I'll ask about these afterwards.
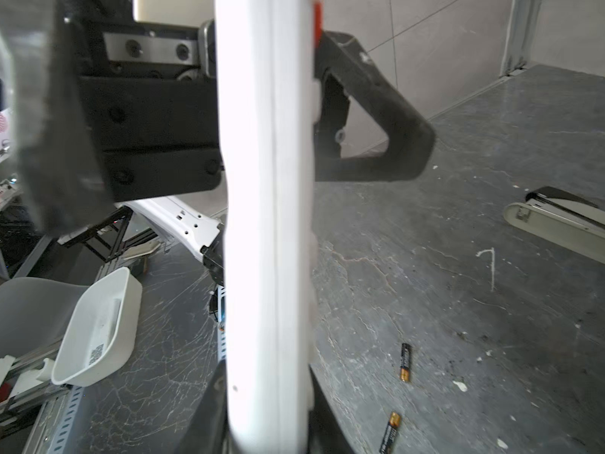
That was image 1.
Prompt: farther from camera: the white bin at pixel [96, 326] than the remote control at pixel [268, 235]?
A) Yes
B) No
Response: A

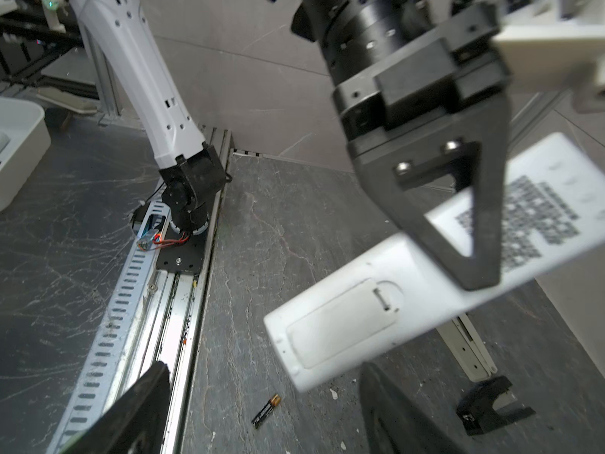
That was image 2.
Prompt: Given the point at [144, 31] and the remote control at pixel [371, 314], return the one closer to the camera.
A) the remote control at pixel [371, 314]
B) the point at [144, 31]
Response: A

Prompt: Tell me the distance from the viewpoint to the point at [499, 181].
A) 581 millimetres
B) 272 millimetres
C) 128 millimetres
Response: C

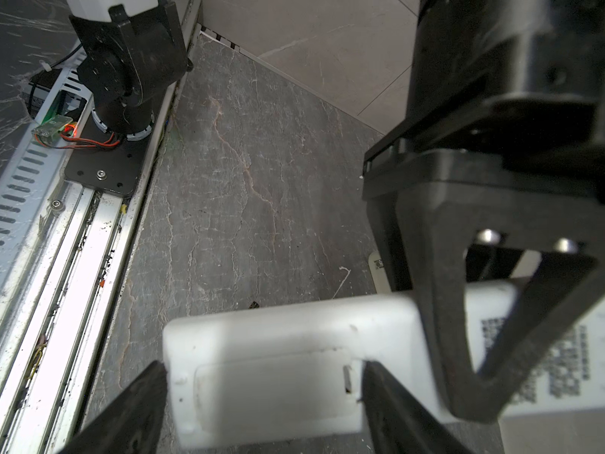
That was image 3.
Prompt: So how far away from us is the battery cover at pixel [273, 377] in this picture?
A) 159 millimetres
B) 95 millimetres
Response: B

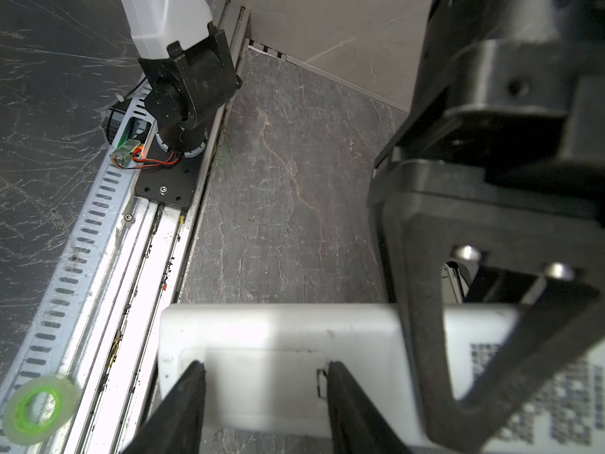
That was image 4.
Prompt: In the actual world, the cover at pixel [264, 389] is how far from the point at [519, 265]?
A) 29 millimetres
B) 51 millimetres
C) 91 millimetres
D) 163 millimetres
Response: C

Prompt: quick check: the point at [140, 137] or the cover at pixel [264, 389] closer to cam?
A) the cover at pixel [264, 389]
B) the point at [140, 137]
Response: A

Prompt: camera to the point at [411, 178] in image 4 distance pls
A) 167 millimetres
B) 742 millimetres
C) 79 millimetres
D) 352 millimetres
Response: C

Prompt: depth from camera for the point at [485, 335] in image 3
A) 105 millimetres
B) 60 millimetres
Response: A

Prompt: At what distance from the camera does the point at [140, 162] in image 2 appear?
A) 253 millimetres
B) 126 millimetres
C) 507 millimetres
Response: C

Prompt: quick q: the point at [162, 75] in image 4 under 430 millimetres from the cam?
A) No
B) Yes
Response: B

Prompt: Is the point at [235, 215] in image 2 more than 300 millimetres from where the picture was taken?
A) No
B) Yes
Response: B

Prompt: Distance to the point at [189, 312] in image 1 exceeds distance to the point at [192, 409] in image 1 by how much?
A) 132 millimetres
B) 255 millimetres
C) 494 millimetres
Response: A

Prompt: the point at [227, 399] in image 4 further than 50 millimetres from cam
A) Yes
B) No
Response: A

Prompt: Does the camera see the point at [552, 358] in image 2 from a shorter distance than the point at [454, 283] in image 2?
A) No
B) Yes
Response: A

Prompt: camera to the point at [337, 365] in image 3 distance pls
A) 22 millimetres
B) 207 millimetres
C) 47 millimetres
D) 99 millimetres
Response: D

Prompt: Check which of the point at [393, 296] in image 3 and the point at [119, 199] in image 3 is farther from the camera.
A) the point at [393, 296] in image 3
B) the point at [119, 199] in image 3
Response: B

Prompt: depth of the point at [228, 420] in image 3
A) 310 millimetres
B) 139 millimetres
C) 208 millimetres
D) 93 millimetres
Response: D

